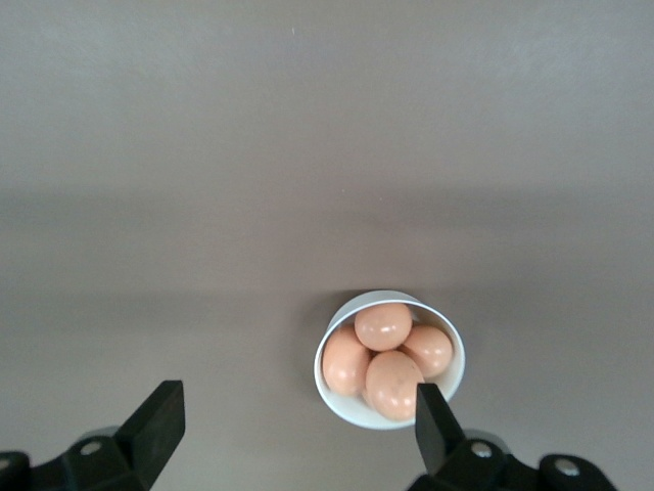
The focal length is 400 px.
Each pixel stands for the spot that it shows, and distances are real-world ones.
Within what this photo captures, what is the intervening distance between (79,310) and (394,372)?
0.258 metres

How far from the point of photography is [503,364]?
35.7cm

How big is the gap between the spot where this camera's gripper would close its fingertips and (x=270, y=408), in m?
0.221

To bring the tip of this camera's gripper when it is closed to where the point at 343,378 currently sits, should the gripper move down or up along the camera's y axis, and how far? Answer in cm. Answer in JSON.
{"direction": "down", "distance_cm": 3.9}

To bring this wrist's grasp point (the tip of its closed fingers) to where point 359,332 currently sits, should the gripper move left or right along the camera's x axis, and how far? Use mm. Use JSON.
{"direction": "right", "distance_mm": 33}

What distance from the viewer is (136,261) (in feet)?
1.024

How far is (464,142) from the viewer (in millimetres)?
295

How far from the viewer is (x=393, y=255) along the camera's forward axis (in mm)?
320

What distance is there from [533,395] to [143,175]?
0.390 metres

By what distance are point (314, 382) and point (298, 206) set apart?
16.1cm

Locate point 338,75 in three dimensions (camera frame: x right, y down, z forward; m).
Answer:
(0.007, -0.121, 0.277)

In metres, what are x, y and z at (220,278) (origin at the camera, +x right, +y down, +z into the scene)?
(-0.088, 0.026, 0.320)

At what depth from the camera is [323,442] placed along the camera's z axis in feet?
1.234

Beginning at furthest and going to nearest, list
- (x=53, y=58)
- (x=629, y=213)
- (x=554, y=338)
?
(x=554, y=338)
(x=629, y=213)
(x=53, y=58)

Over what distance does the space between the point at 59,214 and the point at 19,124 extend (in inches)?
2.63

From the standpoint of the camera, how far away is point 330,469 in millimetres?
387

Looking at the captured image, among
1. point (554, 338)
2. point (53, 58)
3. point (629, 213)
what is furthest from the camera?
point (554, 338)

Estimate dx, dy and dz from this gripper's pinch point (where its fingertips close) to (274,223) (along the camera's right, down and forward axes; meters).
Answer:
(-0.032, -0.078, 0.144)

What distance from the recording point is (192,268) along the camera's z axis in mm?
316

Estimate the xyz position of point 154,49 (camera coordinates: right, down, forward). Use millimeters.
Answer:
(-119, -134, 267)

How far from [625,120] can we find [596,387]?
9.52 inches

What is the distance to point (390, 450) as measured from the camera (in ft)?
1.256

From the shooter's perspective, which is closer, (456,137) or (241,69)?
(241,69)

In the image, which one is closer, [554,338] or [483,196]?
[483,196]

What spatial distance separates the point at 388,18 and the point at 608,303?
0.299m

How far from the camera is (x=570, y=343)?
354 millimetres
